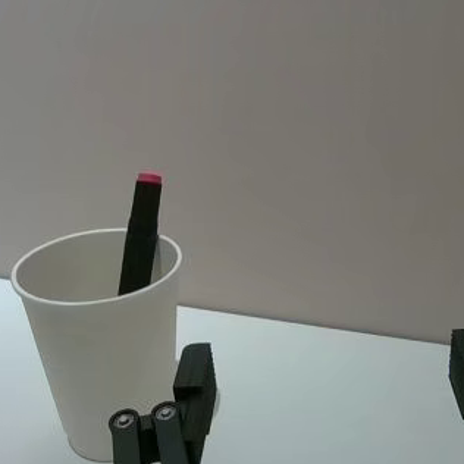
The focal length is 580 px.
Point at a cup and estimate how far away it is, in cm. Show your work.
Position in the image: (104, 342)
Opposite edges: (43, 363), (174, 316)
Size in the image = sqrt((174 - 43)**2 + (363 - 316)**2) = 139 px
True size ~ 7.3 cm
Depth = focal length * true size / size in the image = 580 * 7.3 / 139 = 30.5 cm
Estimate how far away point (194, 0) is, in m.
0.399
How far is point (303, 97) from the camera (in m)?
0.409
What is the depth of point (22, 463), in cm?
32.9
